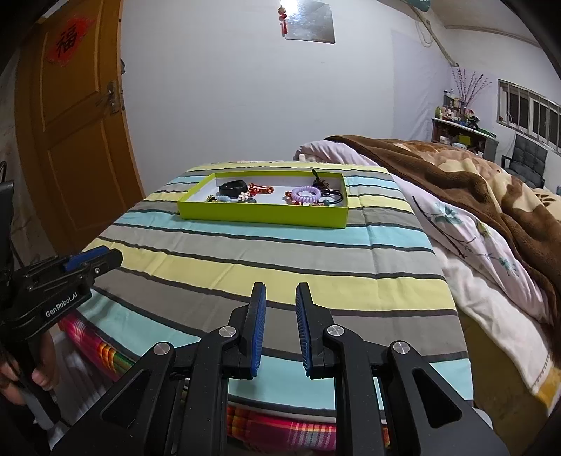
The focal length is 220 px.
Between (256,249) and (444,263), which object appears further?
(444,263)

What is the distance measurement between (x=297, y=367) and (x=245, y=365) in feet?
0.343

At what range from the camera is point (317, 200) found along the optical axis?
35.4cm

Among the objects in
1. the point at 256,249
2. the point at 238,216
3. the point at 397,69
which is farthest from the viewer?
the point at 397,69

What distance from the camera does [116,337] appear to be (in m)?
0.158

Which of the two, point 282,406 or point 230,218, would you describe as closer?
point 282,406

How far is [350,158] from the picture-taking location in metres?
0.666

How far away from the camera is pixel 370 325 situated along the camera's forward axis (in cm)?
17.3

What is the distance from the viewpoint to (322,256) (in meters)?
0.258

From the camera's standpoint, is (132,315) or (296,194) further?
(296,194)

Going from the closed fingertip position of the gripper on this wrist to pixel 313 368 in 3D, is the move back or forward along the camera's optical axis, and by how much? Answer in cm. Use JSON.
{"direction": "back", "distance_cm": 6.4}

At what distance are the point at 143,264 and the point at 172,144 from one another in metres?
1.279

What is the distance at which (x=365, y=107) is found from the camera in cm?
144.6

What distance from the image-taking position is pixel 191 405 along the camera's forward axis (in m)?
0.043

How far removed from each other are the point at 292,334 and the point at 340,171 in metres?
0.431

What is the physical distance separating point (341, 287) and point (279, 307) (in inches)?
2.68

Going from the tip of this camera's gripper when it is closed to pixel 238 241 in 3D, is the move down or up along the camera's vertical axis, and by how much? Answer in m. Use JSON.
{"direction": "up", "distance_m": 0.029}

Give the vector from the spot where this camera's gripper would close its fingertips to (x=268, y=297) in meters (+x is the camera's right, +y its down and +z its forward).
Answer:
(-0.012, 0.026, 0.083)

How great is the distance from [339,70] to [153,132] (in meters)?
1.405

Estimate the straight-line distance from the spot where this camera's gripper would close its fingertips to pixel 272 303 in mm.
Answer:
82

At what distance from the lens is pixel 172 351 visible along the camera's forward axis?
2.54 inches

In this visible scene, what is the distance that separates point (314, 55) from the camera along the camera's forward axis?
1120mm

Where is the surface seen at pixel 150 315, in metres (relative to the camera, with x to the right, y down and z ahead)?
(-0.137, 0.085, 0.189)

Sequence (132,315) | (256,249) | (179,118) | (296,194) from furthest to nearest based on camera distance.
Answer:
(179,118) > (296,194) > (256,249) > (132,315)

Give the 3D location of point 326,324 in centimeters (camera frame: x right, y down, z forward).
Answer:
(2.0, 3.8, 8.5)

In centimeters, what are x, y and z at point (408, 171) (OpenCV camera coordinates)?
(44.8, -22.3, 62.4)

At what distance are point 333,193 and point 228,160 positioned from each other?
1206mm
